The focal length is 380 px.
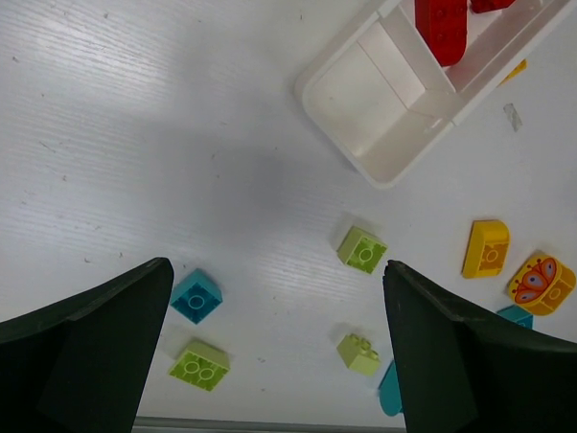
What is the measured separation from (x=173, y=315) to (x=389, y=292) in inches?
9.93

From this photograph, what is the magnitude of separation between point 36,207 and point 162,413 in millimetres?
235

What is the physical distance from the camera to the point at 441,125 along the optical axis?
275mm

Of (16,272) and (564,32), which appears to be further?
(564,32)

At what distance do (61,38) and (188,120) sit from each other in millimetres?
93

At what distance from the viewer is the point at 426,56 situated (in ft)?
0.91

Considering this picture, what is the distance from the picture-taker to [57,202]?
27.9 cm

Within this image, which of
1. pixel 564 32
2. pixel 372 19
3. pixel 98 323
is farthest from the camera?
pixel 564 32

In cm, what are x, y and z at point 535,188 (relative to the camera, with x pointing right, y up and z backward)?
(25.6, 2.9, -38.8)

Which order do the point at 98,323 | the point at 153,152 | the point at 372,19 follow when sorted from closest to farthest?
1. the point at 98,323
2. the point at 372,19
3. the point at 153,152

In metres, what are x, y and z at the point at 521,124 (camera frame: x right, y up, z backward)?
(0.221, 0.088, -0.357)

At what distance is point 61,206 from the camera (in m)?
0.28

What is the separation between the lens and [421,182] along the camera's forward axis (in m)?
0.35

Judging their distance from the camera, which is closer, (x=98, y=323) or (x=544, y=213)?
(x=98, y=323)

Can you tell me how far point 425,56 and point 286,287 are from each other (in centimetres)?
22.5

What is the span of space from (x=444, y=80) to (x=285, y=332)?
10.41 inches

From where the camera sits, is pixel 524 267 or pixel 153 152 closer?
pixel 153 152

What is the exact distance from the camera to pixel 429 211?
0.36 meters

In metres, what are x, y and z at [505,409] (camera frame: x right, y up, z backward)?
(0.036, -0.032, -0.061)

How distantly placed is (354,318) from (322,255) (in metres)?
0.09

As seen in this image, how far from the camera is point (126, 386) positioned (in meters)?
0.11

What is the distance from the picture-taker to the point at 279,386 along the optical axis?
0.40m

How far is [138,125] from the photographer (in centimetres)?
27.5
